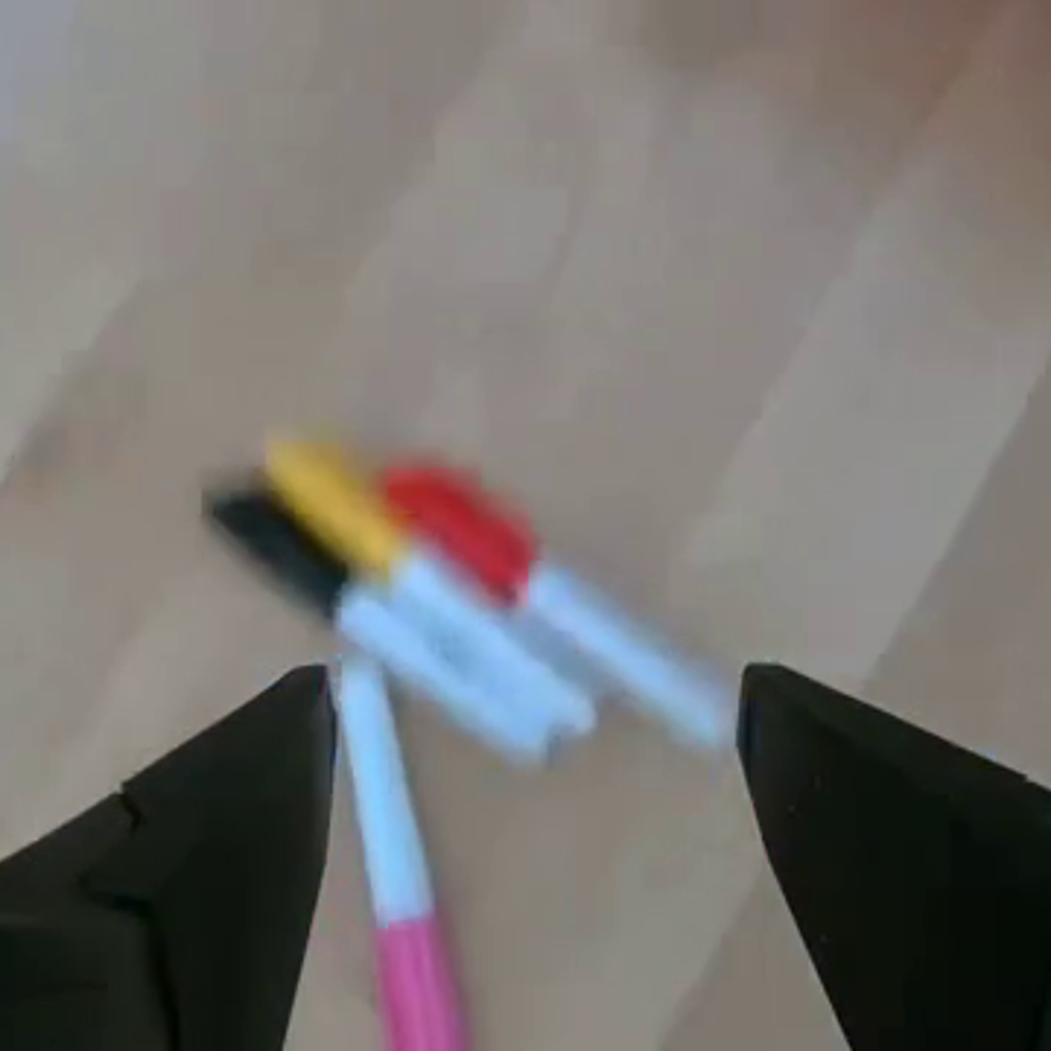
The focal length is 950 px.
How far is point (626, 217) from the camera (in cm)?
20.9
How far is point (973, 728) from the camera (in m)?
0.188
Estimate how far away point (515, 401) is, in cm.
20.7
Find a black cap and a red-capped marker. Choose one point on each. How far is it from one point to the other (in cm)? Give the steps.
Black cap: at (249, 512), depth ≈ 20.3 cm
Red-capped marker: at (451, 512), depth ≈ 19.9 cm
Offset in the image plane ≈ 4.3 cm
Depth offset = 20.3 - 19.9 = 0.4 cm
Straight-line distance = √(offset in the image plane² + depth offset²) = √(4.3² + 0.4²) = 4.3 cm
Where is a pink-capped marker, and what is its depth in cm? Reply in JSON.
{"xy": [413, 961], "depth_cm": 19.1}
